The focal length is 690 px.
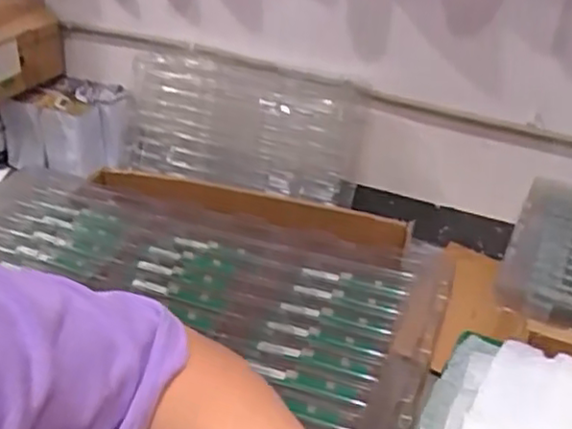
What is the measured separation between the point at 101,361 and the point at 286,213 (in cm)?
68.9

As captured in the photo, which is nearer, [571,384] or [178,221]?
[571,384]

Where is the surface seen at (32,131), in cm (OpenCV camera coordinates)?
(-72.1, -23.7, 193.6)

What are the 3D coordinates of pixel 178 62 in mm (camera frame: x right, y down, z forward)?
(-280, -393, 1780)

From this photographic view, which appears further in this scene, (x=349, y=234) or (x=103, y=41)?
(x=103, y=41)

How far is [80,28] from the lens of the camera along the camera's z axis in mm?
1907

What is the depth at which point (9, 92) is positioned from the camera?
74.61 inches

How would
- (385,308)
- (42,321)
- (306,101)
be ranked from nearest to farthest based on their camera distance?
(42,321) < (385,308) < (306,101)

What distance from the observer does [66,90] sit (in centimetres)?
199.2

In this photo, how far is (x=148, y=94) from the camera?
6.165 feet

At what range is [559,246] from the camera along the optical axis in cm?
148.3

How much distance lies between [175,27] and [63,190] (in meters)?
0.965

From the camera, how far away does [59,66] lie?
1.999 metres

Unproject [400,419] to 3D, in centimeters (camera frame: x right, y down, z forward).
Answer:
(11.2, 20.0, 66.9)

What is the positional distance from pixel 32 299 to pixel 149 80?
1.610 meters

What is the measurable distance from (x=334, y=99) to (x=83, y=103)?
2.454ft

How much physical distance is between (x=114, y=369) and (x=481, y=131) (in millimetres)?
1460

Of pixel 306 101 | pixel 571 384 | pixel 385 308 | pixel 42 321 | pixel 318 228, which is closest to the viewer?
pixel 42 321

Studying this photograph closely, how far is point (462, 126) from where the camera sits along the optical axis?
1660 mm

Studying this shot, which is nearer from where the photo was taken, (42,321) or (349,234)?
(42,321)

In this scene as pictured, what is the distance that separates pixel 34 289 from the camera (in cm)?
30.1

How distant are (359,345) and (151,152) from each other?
1.193 metres

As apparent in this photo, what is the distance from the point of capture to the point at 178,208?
0.965 meters
